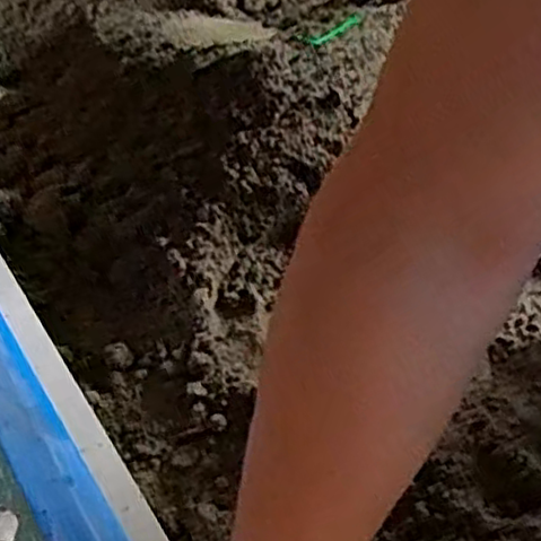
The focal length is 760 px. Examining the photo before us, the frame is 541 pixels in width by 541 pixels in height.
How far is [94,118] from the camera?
0.726 metres

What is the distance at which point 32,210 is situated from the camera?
0.684m

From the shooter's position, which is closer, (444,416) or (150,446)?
(444,416)

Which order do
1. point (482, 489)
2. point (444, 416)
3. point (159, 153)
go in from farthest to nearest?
1. point (159, 153)
2. point (482, 489)
3. point (444, 416)

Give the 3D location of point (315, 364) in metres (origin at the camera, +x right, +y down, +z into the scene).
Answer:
(0.017, 0.037, 0.296)

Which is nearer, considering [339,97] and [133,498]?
[133,498]

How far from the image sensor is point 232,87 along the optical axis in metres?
0.673

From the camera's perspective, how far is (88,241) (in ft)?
2.188

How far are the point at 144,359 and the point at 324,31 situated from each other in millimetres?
341

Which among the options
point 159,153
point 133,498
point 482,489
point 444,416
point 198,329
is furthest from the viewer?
point 159,153

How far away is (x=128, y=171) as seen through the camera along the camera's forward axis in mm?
691

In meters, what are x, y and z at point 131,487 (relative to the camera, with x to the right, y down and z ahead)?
(-0.091, 0.142, 0.482)

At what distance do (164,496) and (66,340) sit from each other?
0.173m

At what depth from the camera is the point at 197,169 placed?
0.655 m

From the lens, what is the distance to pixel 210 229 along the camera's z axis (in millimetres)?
632

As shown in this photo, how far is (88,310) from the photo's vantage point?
0.643m

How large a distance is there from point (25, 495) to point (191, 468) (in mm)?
131

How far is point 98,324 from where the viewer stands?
636mm

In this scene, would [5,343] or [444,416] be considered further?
[5,343]

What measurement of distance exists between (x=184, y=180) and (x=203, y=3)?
0.320 meters

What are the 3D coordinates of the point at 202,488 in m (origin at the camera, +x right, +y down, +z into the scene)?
(-0.049, 0.159, 0.543)

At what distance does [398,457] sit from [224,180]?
361 millimetres

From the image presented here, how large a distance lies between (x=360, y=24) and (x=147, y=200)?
0.855 ft
